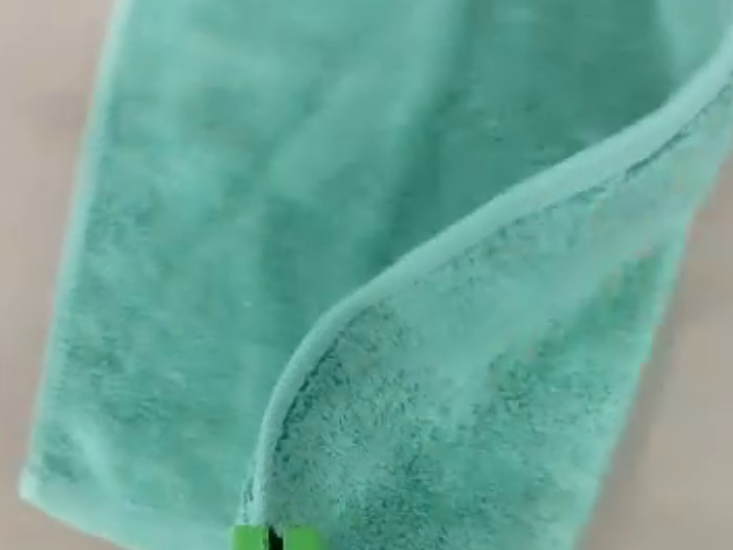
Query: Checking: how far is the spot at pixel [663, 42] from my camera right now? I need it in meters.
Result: 0.244 meters
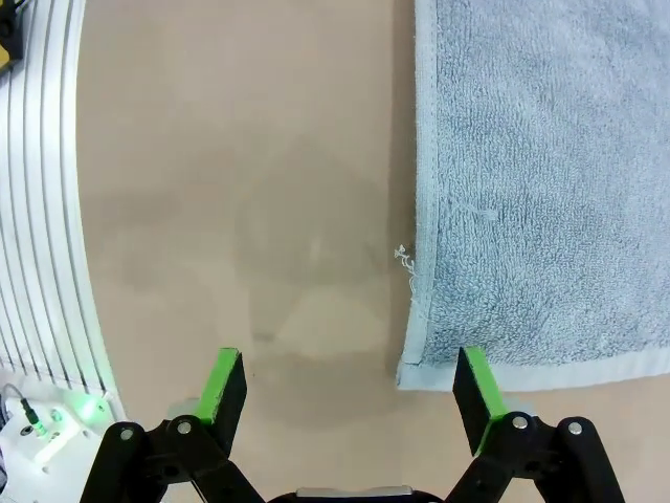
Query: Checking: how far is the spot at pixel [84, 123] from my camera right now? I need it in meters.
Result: 0.137 meters
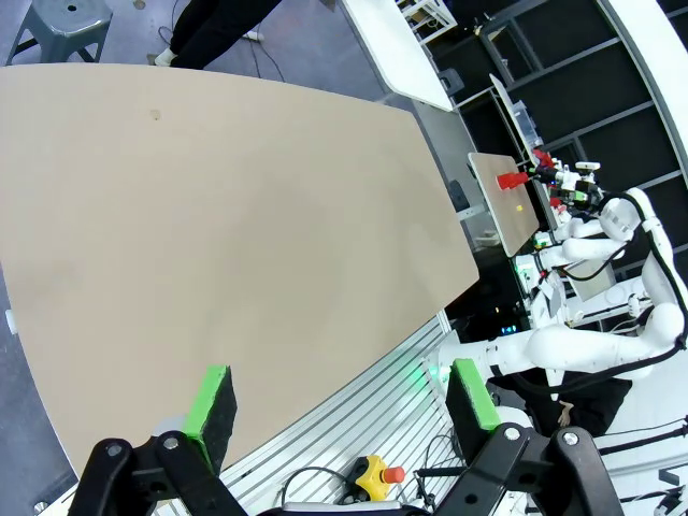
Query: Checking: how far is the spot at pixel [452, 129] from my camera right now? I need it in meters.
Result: 3.850 meters
